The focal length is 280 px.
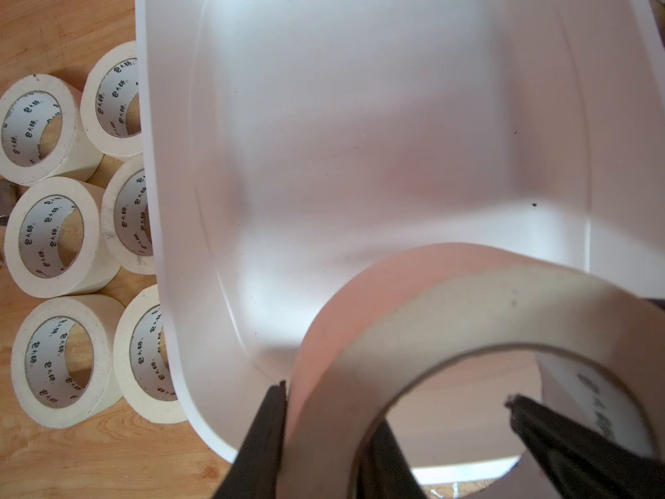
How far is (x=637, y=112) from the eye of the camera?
0.18 metres

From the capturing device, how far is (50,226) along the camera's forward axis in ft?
0.98

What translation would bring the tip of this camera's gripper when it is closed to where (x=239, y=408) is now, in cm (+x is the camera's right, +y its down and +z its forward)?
(-6.5, 6.3, 11.3)

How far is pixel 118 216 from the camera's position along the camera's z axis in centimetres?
26.7

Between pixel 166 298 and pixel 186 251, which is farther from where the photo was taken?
pixel 186 251

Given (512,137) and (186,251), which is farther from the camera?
(512,137)

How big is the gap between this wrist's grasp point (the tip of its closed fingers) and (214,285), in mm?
175

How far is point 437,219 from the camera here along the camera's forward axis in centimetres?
25.8

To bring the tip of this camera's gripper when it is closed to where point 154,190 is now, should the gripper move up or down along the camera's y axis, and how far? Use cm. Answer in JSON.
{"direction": "up", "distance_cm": 8.9}

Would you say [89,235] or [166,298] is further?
[89,235]

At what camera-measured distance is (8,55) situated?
1.091ft

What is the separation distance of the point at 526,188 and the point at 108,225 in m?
0.39

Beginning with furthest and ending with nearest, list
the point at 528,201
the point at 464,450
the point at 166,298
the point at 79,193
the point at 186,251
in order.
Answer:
1. the point at 79,193
2. the point at 528,201
3. the point at 186,251
4. the point at 166,298
5. the point at 464,450

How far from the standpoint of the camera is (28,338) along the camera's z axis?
0.27 meters

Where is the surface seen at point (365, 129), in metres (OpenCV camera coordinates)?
(0.032, -0.110, 0.271)

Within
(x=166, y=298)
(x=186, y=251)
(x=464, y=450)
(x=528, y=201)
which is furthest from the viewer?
(x=528, y=201)

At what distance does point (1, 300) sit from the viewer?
0.31 metres

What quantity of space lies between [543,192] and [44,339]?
49.9 cm

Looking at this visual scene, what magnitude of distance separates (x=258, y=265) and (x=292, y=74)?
18.8 cm

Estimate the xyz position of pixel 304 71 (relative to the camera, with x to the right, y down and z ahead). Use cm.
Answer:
(-2.9, -17.1, 28.1)

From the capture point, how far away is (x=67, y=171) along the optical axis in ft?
0.93

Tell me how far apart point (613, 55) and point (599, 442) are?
0.23 m

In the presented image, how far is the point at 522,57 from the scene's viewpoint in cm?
25.2

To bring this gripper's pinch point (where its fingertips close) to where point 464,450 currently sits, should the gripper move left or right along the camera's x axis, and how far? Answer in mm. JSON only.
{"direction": "right", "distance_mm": 82}

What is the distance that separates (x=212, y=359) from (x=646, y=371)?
22.7 centimetres

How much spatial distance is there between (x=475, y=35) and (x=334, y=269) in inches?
9.52

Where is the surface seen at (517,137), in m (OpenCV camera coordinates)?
(0.162, -0.093, 0.253)
